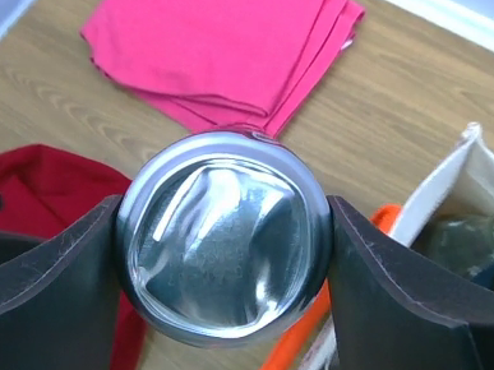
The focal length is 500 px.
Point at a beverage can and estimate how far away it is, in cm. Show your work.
Position in the image: (225, 251)
Edges: (224, 132), (224, 345)
Span in the image = 345 - 132 = 213 px
Actual span ≈ 5.3 cm
Distance = focal length × actual span / span in the image = 500 × 5.3 / 213 = 12.4 cm
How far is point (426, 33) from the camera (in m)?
0.583
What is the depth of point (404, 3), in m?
0.601
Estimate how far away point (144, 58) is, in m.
0.564
